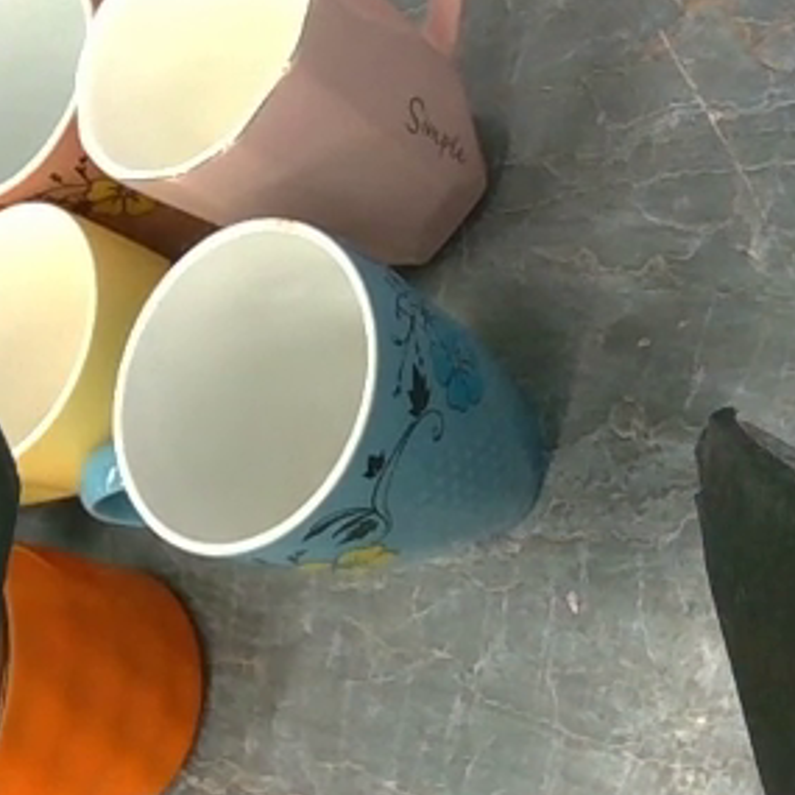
(1) 3.1 centimetres: is the blue cup at pixel (324,383) wider than that? True or false?
Solution: true
(2) How long is the blue cup at pixel (324,383) in actual size in centimetres?
Solution: 11.9
(3) Looking at this photo, what's the depth of the orange mug at pixel (79,740) in centimetres?
Solution: 34.9
(4) Compute the depth of the blue cup at pixel (324,383) in camera coordinates. Answer in centimetres.
Solution: 31.7
